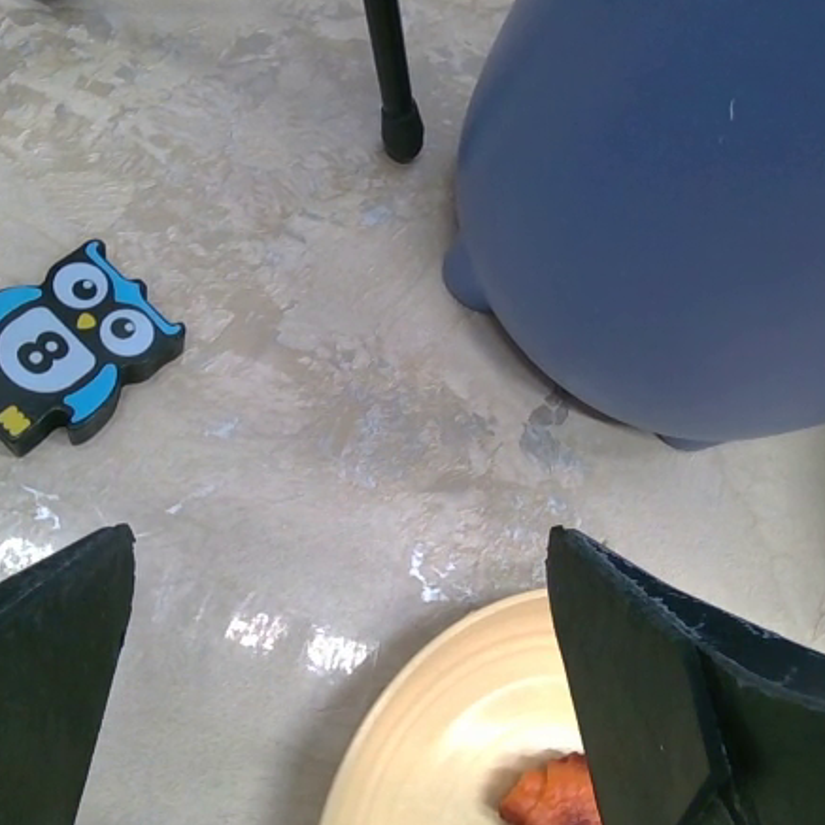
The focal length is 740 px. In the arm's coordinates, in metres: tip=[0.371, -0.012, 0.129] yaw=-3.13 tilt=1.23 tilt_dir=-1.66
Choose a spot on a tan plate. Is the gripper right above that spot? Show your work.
Tan plate: at (476, 710)
Spot straight below the gripper: (258, 612)
Error right in the picture ≈ 0.078 m
Error up in the picture ≈ -0.032 m
Picture right, in the arm's axes = (cos(yaw), sin(yaw)) = (cos(-3.13), sin(-3.13)) = (-1.000, -0.012)
Picture up, in the arm's axes = (-sin(yaw), cos(yaw)) = (0.012, -1.000)
Move = error right * picture right + error up * picture up = 0.078 * (-1.000, -0.012) + (-0.032) * (0.012, -1.000) = (-0.078, 0.031) m
Target = tip + move = (0.371, -0.012) + (-0.078, 0.031) = (0.293, 0.019) m
Distance to move = sqrt((-0.078)^2 + 0.031^2) = 0.084 m
Lined up (within 0.02 m)? 0.084 >= 0.02, so no
